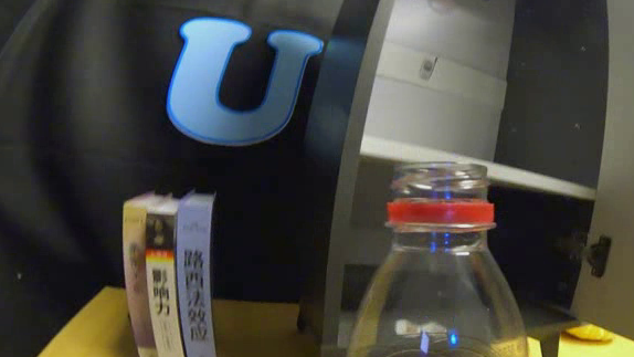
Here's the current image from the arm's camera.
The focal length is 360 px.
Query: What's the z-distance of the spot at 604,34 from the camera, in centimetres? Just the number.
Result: 37.6
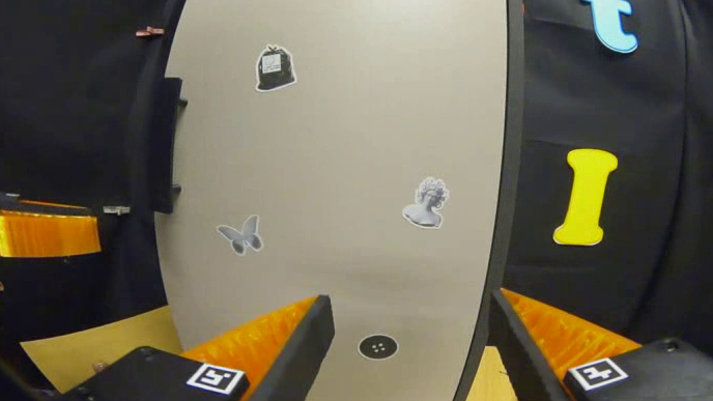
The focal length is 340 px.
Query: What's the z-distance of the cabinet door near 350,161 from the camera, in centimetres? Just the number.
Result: 29.7
